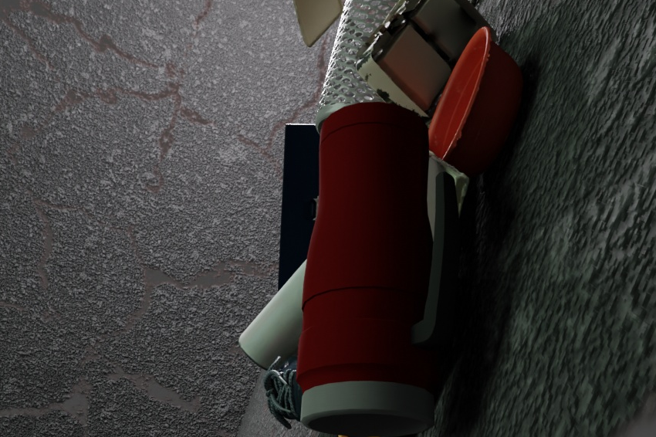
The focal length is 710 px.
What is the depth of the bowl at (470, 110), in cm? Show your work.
Edges: (492, 30), (432, 152)
Real size ≈ 10.7 cm
Size in pixels = √((492 − 432)² + (152 − 30)²) = 136 px
Depth = focal length × real size ÷ size in pixels = 710 × 10.7 ÷ 136 = 55.9 cm
